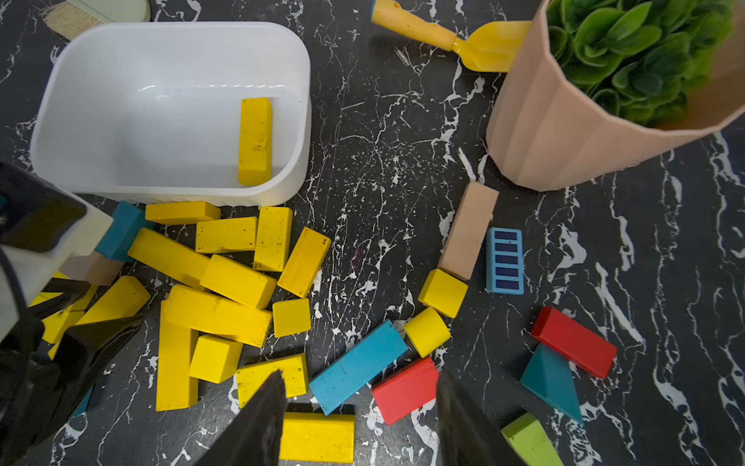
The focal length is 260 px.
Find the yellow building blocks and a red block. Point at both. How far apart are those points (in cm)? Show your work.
Yellow building blocks: pixel (217, 310), depth ~ 23.9 cm
Red block: pixel (404, 389), depth ~ 22.8 cm
Gap across the image ~ 18.0 cm
Depth gap = 23.9 - 22.8 = 1.1 cm
Straight-line distance = sqrt(gap across the image**2 + depth gap**2) = sqrt(18.0**2 + 1.1**2) = 18.0 cm
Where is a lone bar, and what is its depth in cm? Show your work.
Position in the image: (253, 142)
Edge pixels: (239, 141), (271, 142)
Apparent size = sqrt((271 - 239)**2 + (142 - 141)**2) = 32 px
Physical size ~ 3.4 cm
Depth = focal length * physical size / apparent size = 260 * 3.4 / 32 = 27.6 cm
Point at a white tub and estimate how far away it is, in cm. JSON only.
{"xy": [180, 195], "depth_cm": 22.2}
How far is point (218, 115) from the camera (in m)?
0.302
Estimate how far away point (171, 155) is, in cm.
29.3
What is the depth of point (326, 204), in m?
0.279
